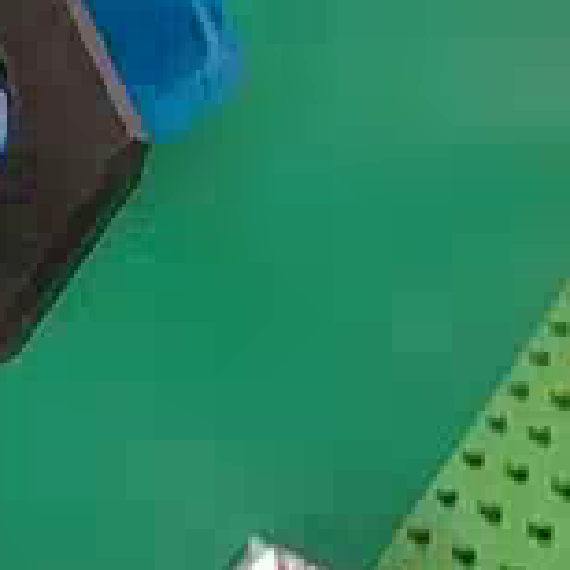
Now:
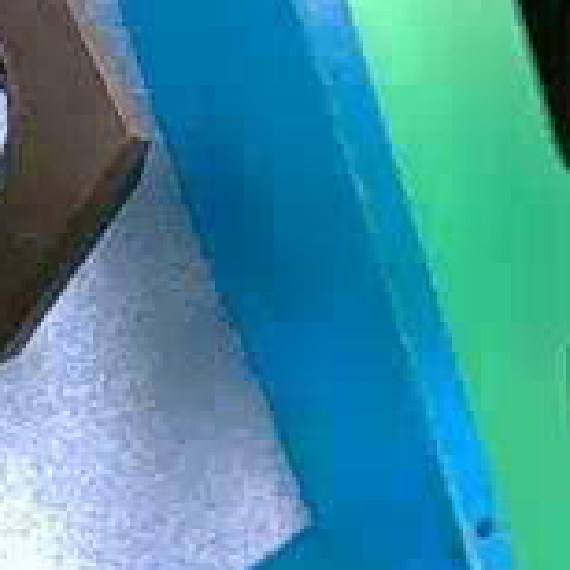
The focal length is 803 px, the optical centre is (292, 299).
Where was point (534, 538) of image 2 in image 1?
[290, 91]
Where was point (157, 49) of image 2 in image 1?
out of view
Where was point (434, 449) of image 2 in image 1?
out of view
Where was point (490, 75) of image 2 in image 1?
out of view
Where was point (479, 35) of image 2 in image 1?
out of view
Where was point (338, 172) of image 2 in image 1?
out of view
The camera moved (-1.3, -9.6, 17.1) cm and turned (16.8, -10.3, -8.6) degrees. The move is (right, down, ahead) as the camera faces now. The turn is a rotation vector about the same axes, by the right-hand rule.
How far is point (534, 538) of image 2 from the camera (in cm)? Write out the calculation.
In image 1: (290, 91)
Lens distortion: small
Without the rotation = (290, 91) rotated by (-16.8, 10.3, 8.6) degrees = (448, 342)
Shift in y = 342 - 538 = -196 px
Pixels from centre = 342 - 299 = 43 px
Depth = (focal length * move down - pixels from centre * move ahead) / shift = (803 * (-9.6) - 43 * 17.1) / (-196) = (-7708.8 - 735.3) / (-196) = -8444.1 / (-196) = 43.1 cm
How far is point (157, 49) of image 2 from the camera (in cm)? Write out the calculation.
In image 1: out of view, so can't triangulate
Estimated depth ~ 27.9 cm
